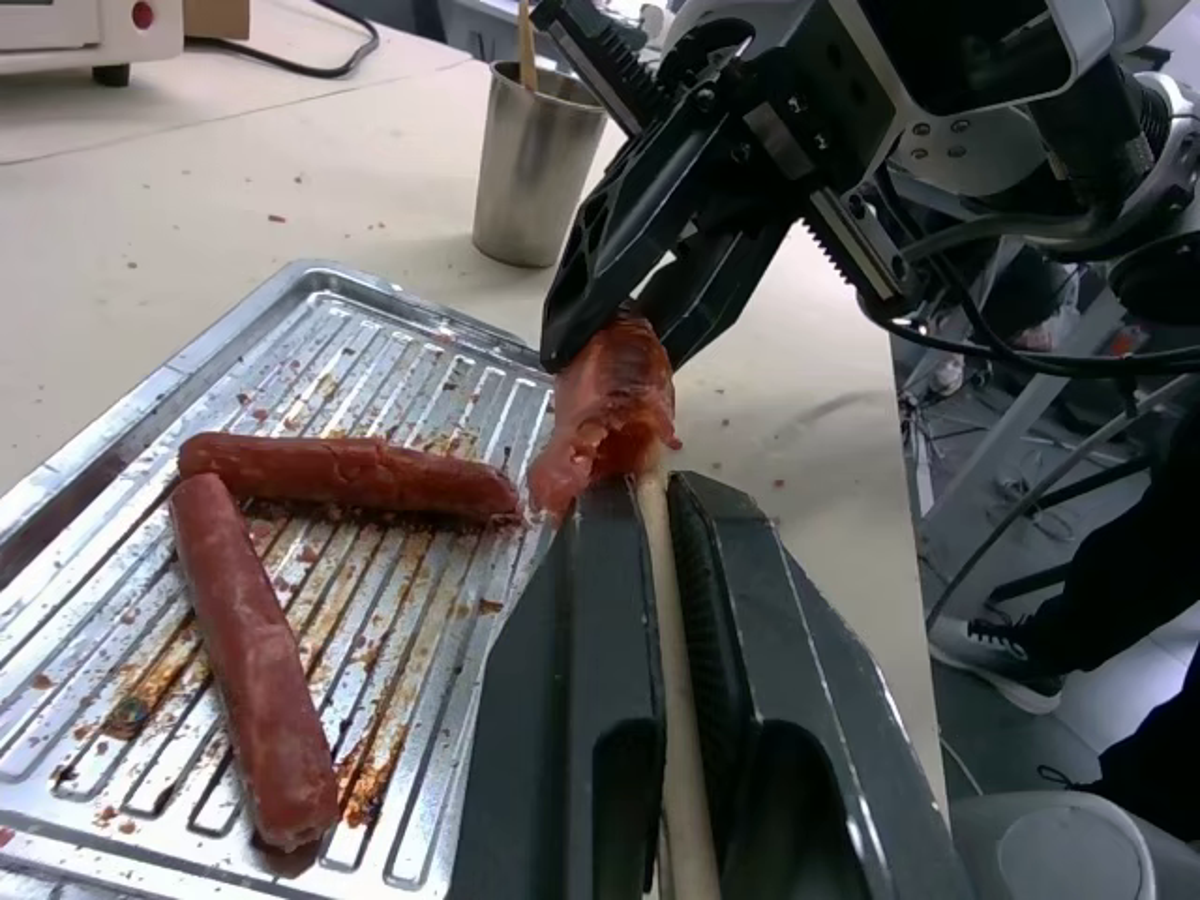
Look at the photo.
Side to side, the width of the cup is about 0.052 m.
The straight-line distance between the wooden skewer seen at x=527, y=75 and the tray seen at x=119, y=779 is 0.330 m.
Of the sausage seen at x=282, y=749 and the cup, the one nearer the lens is the sausage.
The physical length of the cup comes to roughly 0.099 m.
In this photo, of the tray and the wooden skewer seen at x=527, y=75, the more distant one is the wooden skewer.
